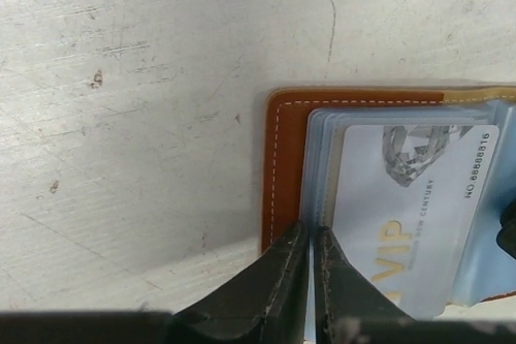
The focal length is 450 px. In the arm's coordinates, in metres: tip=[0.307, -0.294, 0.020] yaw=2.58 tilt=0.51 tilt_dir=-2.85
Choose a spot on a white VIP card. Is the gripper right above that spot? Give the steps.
White VIP card: pixel (414, 167)
Where the gripper would land: (301, 217)
Error right in the picture ≈ 0.036 m
Error up in the picture ≈ 0.019 m
Picture right, in the arm's axes = (cos(yaw), sin(yaw)) = (cos(2.58), sin(2.58)) = (-0.846, 0.533)
Picture up, in the arm's axes = (-sin(yaw), cos(yaw)) = (-0.533, -0.846)
Move = error right × picture right + error up × picture up = 0.036 × (-0.846, 0.533) + 0.019 × (-0.533, -0.846) = (-0.041, 0.003) m
New position = tip + move = (0.307, -0.294) + (-0.041, 0.003) = (0.266, -0.291) m
Distance to move = √((-0.041)² + 0.003²) = 0.041 m
Lined up (within 0.02 m)? 0.041 ≥ 0.02, so no
